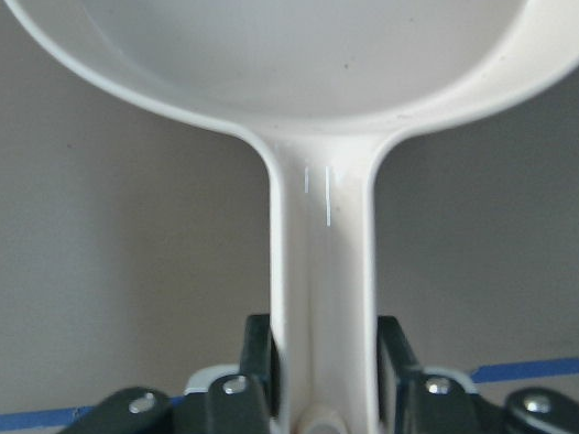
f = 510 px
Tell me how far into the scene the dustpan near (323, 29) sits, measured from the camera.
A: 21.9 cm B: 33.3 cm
A
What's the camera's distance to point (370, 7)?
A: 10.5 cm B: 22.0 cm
B
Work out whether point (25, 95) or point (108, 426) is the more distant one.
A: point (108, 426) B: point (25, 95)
B
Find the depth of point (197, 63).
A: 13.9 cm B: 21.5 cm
B
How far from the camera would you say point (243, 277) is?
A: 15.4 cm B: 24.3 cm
B
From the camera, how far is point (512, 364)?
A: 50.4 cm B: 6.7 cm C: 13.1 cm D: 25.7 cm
D
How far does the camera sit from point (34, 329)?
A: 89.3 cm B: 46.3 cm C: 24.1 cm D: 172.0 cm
C
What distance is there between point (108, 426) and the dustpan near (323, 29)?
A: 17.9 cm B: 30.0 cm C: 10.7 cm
A
